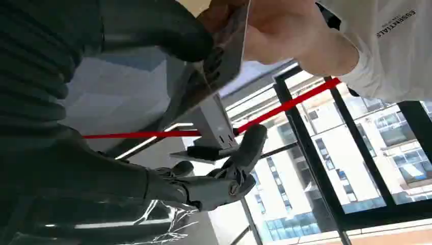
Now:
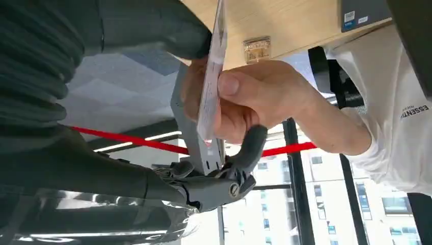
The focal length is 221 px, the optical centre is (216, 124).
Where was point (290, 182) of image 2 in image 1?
[295, 141]
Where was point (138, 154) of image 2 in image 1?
[143, 157]
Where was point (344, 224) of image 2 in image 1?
[352, 167]
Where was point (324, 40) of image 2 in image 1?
out of view
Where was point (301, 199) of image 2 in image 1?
[309, 153]
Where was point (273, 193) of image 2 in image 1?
[280, 158]
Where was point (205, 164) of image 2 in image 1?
[219, 139]
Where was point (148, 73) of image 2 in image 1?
[133, 73]
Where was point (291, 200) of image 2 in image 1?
[300, 159]
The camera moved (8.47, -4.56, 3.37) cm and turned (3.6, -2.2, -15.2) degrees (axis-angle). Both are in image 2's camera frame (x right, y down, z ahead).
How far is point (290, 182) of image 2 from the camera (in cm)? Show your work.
Match in image 1: (295, 141)
Lens distortion: small
With the camera's turn undone = (295, 141) rotated by (-3.6, 2.2, 15.2) degrees = (296, 177)
Parallax in x = 296 − 290 = 6 px, too small to triangulate
Depth ≈ 368.4 cm
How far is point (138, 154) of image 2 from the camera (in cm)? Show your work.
Match in image 1: (143, 157)
Lens distortion: small
With the camera's turn undone = (143, 157) rotated by (-3.6, 2.2, 15.2) degrees = (144, 151)
Parallax in x = 144 − 138 = 6 px, too small to triangulate
Depth ≈ 373.4 cm
